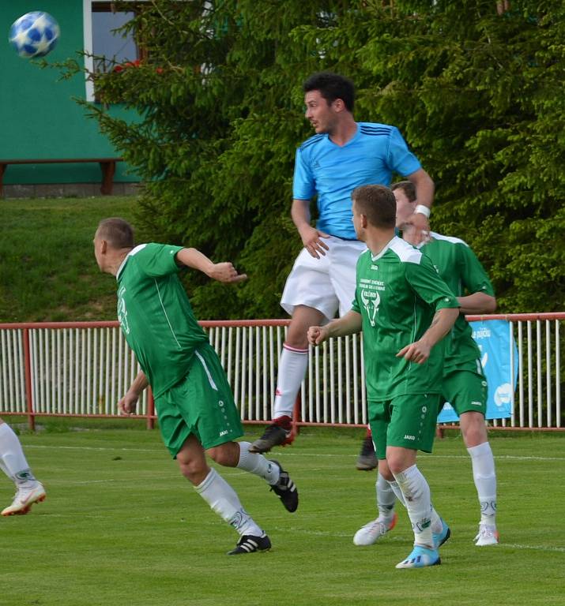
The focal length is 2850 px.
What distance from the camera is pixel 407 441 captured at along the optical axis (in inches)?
532

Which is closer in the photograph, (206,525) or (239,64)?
(206,525)

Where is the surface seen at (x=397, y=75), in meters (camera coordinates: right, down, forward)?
(1.67, -3.30, 41.31)

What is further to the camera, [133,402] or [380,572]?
[133,402]

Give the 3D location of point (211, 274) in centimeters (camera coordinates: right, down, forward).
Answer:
(-34, -14, 1345)

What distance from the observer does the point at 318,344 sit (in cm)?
1427

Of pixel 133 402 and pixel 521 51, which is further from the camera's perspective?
pixel 521 51

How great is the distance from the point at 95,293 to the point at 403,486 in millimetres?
49837

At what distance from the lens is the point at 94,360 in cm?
4112

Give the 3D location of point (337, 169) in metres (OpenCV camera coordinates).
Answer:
(0.36, -0.88, 18.73)

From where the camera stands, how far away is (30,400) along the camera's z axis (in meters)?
41.9

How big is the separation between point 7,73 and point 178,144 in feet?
89.0

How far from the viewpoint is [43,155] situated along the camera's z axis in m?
79.9

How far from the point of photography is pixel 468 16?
42.7 m

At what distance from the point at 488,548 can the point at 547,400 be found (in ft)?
59.6

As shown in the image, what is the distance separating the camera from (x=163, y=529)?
17469 millimetres

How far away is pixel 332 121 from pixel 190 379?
4018 millimetres

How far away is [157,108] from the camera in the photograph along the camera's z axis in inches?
2122

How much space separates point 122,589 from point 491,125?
2969cm

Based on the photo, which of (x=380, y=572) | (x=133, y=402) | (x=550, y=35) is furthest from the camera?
(x=550, y=35)

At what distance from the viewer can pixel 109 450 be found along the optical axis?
33.2 meters

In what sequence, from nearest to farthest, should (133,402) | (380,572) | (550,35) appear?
(380,572) → (133,402) → (550,35)

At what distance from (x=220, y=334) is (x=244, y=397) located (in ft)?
3.22
